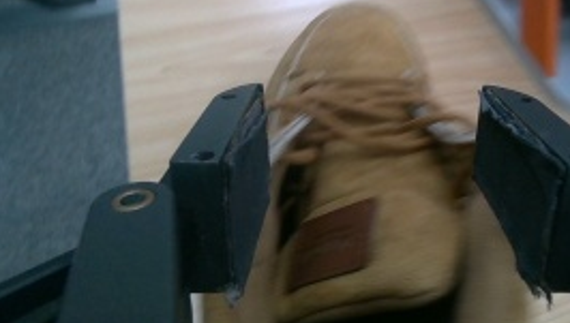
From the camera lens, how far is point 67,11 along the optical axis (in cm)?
123.4

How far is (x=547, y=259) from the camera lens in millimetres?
80

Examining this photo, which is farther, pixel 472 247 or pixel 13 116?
pixel 13 116

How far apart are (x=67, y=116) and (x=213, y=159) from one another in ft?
3.65

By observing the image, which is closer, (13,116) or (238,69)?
(238,69)

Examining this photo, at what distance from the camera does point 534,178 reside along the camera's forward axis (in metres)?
0.08

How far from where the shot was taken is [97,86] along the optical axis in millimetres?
1123

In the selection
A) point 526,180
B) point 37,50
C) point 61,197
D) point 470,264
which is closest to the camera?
point 526,180

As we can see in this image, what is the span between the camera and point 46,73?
1.15 metres

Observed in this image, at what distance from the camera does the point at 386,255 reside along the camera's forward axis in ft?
0.50

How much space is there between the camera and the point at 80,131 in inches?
42.06

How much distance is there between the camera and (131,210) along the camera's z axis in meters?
0.07

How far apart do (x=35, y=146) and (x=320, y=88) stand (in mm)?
991

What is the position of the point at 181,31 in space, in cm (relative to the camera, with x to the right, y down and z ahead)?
(-7.8, -10.0, 36.1)

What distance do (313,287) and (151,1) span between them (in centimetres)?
30.0

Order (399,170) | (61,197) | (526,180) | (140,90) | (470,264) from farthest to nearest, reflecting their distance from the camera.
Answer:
(61,197) > (140,90) > (399,170) > (470,264) > (526,180)

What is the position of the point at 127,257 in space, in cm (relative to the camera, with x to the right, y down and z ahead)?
(-2.0, 1.3, 6.5)

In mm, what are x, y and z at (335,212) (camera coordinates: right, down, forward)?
(20, 20, 181)

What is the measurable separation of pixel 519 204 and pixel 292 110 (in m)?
0.13

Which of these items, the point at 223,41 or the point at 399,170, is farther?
the point at 223,41

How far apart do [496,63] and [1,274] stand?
943 millimetres

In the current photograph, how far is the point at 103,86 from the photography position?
1.12 meters

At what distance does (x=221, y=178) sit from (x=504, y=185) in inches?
2.33
